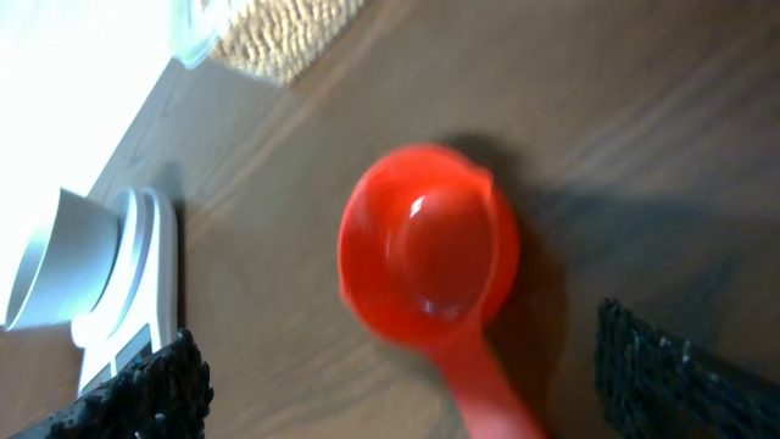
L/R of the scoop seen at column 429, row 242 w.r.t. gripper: Right.
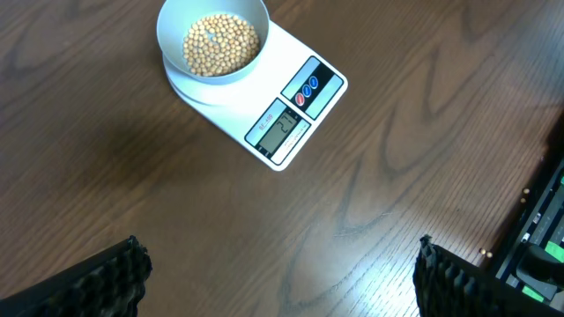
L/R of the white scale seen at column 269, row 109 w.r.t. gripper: Left.
